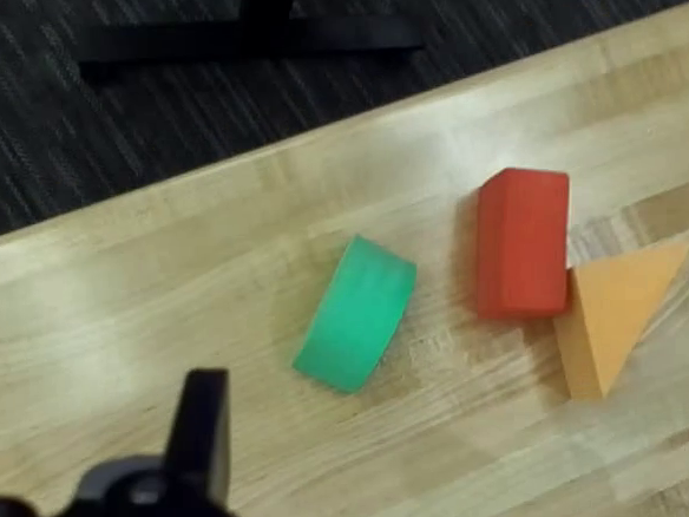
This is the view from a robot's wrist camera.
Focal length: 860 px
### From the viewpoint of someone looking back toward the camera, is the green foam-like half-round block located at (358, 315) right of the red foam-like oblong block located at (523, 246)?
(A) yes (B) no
A

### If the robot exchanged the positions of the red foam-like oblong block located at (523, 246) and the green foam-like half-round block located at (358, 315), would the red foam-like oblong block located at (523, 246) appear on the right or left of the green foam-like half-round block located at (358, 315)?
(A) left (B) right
A

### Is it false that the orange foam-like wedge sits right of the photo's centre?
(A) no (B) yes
A

